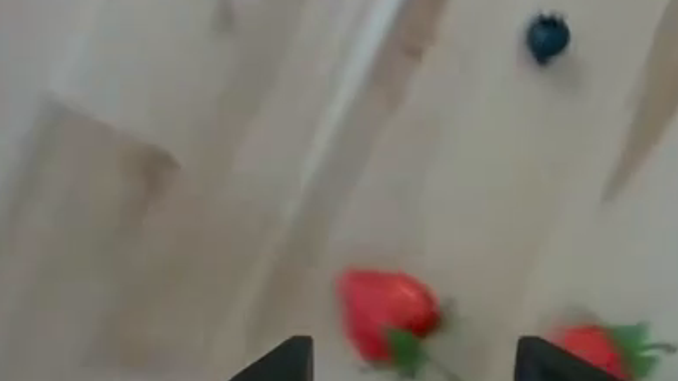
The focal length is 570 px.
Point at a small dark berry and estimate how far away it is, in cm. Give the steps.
Position in the image: (548, 37)
Edge pixels: (528, 49), (564, 22)
Size in pixels = √((564 - 528)² + (49 - 22)²) = 45 px
Physical size ≈ 1.7 cm
Depth = focal length × physical size / size in pixels = 570 × 1.7 / 45 = 21.5 cm
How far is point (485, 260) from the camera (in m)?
0.230
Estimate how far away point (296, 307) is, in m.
0.220
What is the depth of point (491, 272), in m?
0.231
